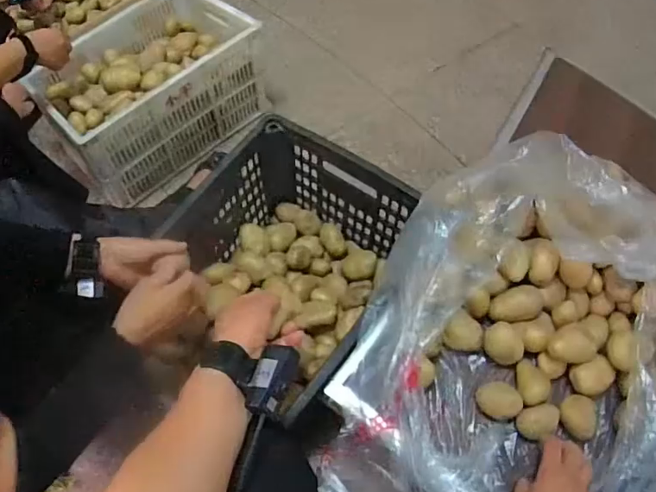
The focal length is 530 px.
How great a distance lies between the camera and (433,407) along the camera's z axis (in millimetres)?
687

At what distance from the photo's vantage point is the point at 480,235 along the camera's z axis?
676 millimetres

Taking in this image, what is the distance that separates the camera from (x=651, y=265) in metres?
0.68

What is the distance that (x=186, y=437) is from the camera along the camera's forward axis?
37.5 centimetres

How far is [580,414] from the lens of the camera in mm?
661

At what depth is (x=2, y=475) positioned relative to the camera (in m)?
0.41

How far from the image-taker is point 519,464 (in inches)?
25.99

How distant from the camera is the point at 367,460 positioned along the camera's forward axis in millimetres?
695

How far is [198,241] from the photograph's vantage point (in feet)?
3.11
